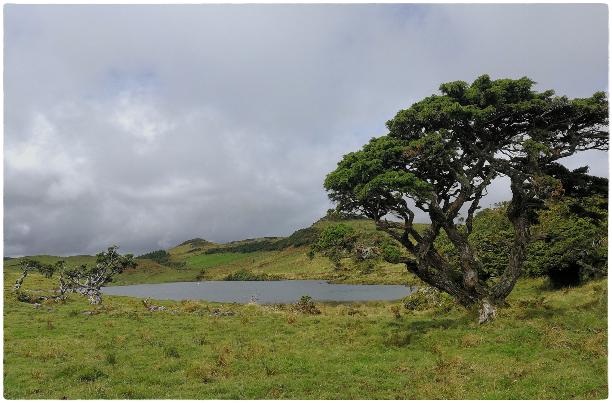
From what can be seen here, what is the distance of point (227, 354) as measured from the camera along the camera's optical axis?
39.4 ft

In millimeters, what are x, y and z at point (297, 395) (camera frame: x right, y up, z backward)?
(-225, -5085, -7805)

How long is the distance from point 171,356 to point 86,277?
33610 millimetres

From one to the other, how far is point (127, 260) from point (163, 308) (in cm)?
1690

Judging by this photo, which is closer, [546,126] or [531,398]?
[531,398]

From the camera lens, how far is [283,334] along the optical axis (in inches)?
638

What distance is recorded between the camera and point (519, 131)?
51.1 ft

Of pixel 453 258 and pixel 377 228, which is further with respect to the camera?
pixel 453 258

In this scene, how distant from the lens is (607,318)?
11.4 meters

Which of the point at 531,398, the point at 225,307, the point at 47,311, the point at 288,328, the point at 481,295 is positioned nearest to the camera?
the point at 531,398

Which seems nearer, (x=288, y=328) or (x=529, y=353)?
(x=529, y=353)

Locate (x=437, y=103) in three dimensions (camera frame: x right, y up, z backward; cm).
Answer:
(638, 476, -1448)

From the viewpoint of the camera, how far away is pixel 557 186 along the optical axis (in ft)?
42.2

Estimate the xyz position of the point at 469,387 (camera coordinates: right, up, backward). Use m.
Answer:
(4.07, -4.65, -7.46)

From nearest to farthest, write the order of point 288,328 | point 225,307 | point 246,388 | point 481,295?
point 246,388, point 481,295, point 288,328, point 225,307

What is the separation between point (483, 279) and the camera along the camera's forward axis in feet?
51.8

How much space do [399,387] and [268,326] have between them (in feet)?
40.2

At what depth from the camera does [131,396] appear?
8047 millimetres

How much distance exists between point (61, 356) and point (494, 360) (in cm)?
1550

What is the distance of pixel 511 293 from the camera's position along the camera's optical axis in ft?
95.1

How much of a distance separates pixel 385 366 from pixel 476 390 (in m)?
2.95

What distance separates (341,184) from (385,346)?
26.4 ft

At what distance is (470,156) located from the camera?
1548 centimetres
